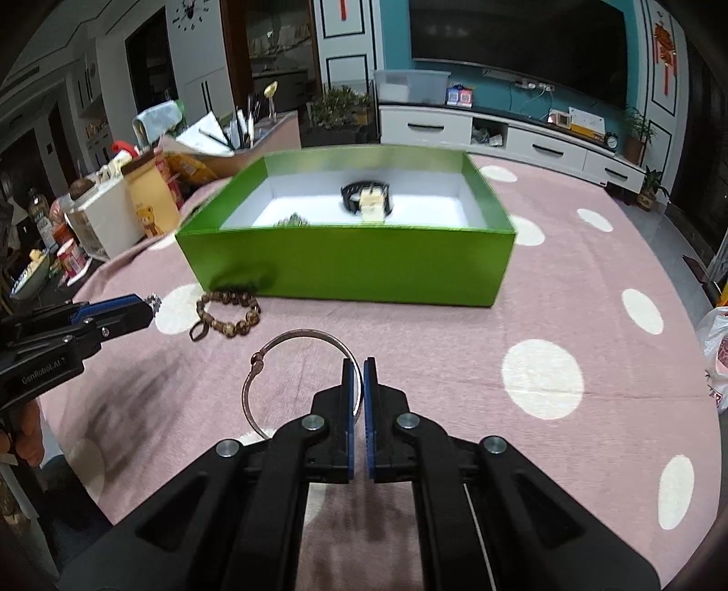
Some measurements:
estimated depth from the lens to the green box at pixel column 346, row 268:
20.6 cm
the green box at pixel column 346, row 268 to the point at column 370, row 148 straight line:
20.3 cm
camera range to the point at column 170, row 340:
21.4 cm
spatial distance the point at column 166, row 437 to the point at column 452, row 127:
190.8 cm
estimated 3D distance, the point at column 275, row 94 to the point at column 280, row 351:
353.0 cm
